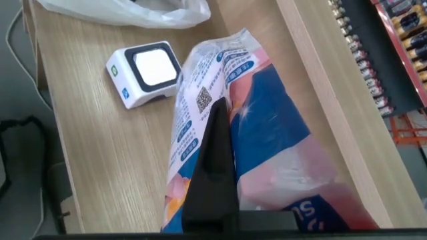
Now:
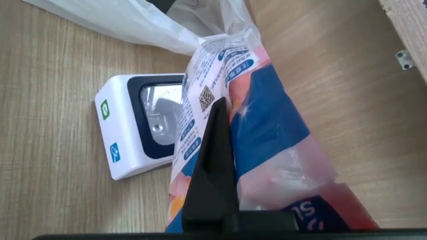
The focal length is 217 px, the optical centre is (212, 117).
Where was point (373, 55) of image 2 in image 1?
hidden
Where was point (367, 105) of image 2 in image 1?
[283, 49]
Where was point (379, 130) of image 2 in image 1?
[289, 66]
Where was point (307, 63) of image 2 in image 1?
[247, 22]
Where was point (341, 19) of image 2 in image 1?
out of view
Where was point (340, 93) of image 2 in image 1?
[268, 42]
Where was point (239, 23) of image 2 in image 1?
out of view
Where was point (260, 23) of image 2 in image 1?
out of view
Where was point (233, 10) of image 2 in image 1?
out of view
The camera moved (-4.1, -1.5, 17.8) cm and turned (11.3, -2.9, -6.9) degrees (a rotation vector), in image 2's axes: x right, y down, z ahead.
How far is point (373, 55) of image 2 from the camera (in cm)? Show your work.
In image 1: hidden, so can't triangulate
Depth by eye ≈ 34.2 cm
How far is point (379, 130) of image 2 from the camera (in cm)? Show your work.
In image 1: (289, 66)
Lens distortion: small
Corrected for the turn = (289, 66) rotated by (-11.3, 2.9, 6.9) degrees = (303, 119)
Shift in x = 303 - 379 = -76 px
Pixels from centre = 303 - 212 = 91 px
Depth = (focal length × move right - pixels from centre × move ahead) / shift = (217 × (-4.1) - 91 × 17.8) / (-76) = (-889.7 - 1619.8) / (-76) = -2509.5 / (-76) = 33.0 cm
